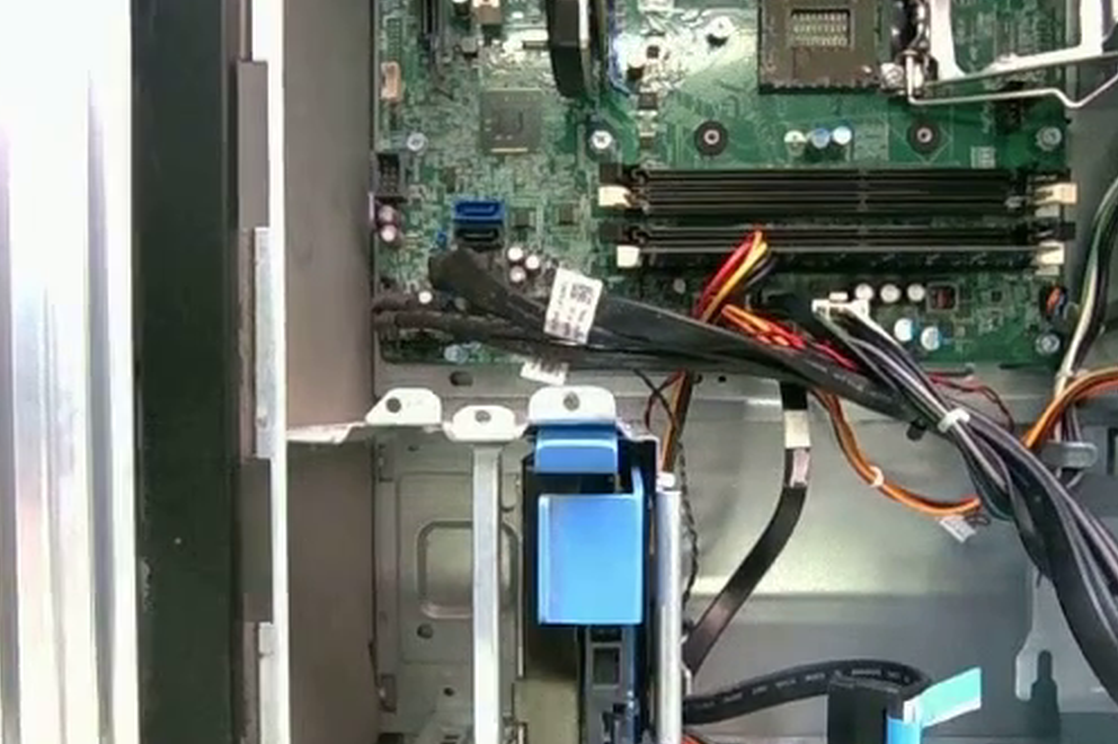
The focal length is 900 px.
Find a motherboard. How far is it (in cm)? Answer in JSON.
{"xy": [639, 68], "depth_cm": 30.9}
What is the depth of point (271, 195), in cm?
17.1
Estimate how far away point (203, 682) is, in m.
0.17
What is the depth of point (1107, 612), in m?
0.21
